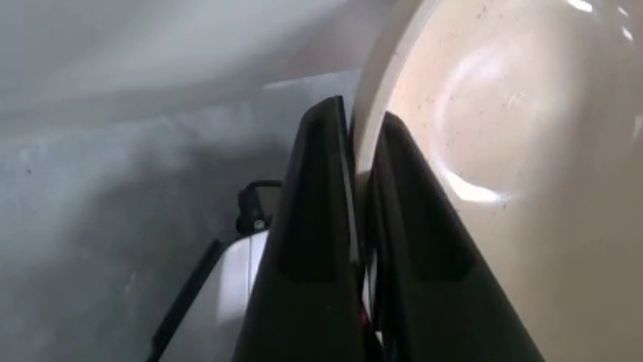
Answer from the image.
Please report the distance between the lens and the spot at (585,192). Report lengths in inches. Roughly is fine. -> Maybe 8 inches.
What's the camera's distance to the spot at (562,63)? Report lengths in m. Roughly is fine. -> Around 0.18 metres.
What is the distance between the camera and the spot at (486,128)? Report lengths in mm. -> I'd estimate 184 millimetres.
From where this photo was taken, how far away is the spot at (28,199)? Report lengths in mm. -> Somewhere near 688 millimetres.
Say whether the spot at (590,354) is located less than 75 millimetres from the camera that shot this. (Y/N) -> N
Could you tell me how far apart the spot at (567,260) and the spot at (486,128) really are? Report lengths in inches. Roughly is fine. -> That's roughly 2 inches.
